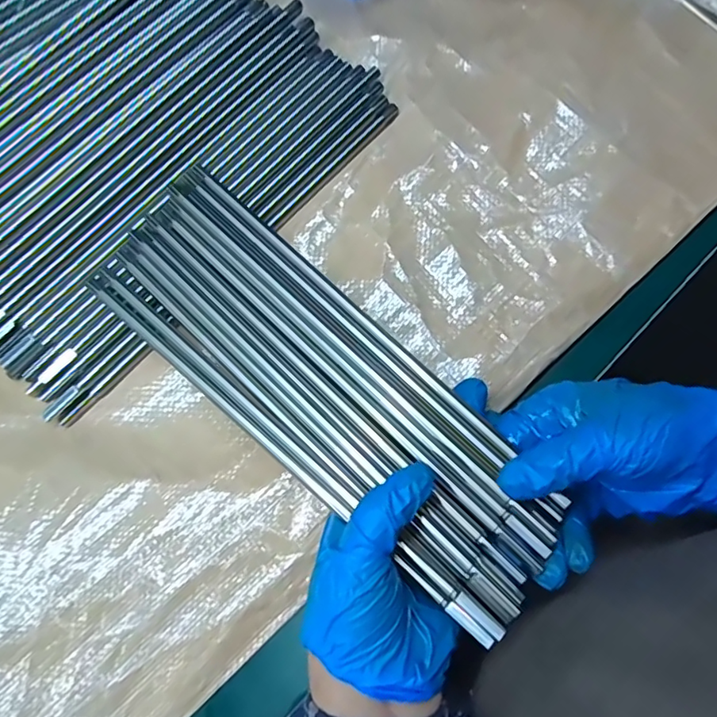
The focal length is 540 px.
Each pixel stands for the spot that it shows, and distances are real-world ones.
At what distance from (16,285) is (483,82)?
0.32 meters

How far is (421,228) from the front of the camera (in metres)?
0.34

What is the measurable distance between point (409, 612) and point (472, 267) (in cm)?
19.6

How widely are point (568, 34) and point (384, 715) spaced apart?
1.352 ft

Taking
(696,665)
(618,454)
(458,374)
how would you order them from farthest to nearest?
(458,374)
(618,454)
(696,665)

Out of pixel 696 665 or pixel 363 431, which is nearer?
pixel 696 665

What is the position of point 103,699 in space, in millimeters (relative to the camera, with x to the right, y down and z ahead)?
(-128, 171, 269)

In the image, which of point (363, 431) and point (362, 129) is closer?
point (363, 431)

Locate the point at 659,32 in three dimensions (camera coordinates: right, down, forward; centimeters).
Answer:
(20.0, -21.7, 35.8)

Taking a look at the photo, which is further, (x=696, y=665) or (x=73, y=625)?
(x=73, y=625)

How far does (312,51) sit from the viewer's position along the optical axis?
35.4 cm

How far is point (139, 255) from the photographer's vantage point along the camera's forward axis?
12.33 inches

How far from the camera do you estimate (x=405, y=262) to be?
329 mm

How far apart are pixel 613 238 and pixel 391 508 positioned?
0.22m

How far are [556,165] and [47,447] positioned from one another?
34.6 cm

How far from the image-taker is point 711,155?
0.34m

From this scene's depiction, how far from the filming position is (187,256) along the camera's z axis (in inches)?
12.25

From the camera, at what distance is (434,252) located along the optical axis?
13.09 inches

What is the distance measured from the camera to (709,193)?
0.33 m

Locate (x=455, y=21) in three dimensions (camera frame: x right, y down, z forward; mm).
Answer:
(67, -232, 370)

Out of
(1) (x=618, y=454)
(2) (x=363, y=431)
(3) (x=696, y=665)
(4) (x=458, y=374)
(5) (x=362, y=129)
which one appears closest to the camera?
(3) (x=696, y=665)

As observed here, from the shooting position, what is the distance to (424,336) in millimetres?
315

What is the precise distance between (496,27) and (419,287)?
0.641 ft
